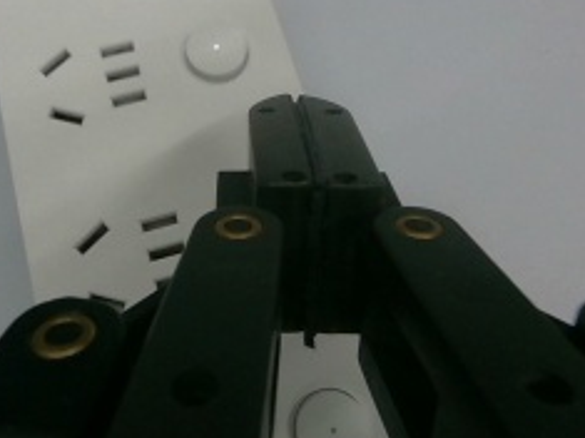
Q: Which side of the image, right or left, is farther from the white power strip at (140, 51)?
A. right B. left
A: A.
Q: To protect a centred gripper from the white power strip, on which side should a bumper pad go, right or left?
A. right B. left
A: B.
